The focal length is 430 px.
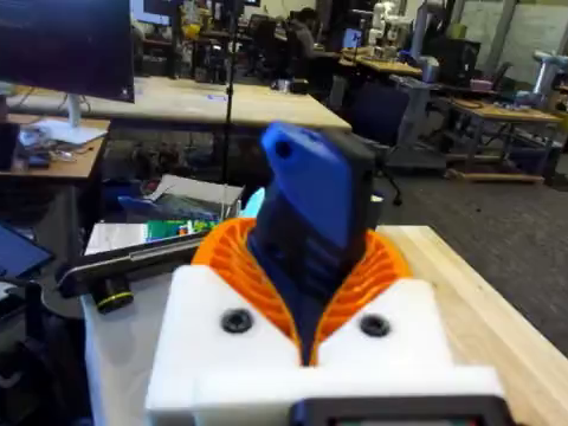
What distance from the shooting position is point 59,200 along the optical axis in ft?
4.641

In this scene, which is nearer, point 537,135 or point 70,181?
point 70,181

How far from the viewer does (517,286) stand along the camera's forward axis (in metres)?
2.610

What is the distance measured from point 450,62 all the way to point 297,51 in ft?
5.651

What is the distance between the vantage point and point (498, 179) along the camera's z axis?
437.9cm

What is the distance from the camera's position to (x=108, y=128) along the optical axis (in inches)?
71.41

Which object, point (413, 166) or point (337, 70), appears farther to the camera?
point (337, 70)

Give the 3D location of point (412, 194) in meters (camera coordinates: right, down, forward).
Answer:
(1.128, -0.162, 3.760)

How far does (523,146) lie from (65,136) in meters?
4.636

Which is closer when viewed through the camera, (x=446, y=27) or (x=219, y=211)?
(x=219, y=211)

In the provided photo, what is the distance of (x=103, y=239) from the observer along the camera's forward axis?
0.850 meters

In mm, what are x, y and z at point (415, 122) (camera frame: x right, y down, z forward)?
(1389, -955, 4493)

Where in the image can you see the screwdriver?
[312,225]

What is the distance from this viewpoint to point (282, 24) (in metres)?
5.052

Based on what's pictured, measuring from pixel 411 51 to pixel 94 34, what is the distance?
163.82 inches

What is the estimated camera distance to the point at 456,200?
3.769 metres

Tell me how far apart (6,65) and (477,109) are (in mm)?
3940

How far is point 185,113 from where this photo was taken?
208.2cm
